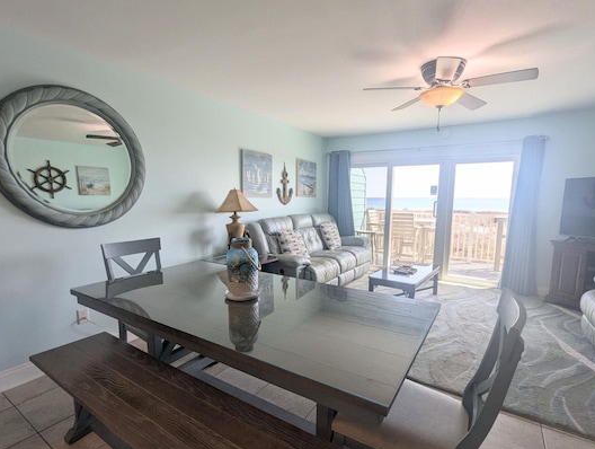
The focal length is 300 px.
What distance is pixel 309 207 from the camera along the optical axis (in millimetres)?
5161

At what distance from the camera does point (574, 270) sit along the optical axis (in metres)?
3.29

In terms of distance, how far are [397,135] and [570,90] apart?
84.5 inches

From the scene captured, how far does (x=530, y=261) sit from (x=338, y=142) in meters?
3.32

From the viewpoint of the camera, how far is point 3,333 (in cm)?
197

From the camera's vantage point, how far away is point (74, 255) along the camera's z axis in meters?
2.28

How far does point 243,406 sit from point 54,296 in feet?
6.05

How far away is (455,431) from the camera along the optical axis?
3.38 feet

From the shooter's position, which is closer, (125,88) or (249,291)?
(249,291)

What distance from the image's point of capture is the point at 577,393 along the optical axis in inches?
73.7

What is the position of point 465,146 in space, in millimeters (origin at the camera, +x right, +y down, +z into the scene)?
(2380, -1094, 4250)

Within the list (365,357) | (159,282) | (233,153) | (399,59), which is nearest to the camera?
(365,357)

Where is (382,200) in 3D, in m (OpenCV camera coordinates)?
(1.45, -0.40, 5.11)

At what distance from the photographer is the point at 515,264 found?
3.87 meters

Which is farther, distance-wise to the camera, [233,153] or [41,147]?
[233,153]

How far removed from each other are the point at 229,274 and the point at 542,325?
317 cm

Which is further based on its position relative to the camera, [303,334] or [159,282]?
[159,282]

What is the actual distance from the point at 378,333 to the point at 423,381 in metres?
1.18

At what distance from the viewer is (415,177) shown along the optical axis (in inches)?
188

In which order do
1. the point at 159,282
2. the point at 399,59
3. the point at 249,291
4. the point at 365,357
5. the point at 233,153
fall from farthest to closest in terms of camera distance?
the point at 233,153, the point at 399,59, the point at 159,282, the point at 249,291, the point at 365,357

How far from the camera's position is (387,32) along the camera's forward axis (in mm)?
1893

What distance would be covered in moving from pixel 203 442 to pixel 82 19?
2.34 metres

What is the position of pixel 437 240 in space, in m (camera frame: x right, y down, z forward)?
(2.14, 0.26, 4.55)
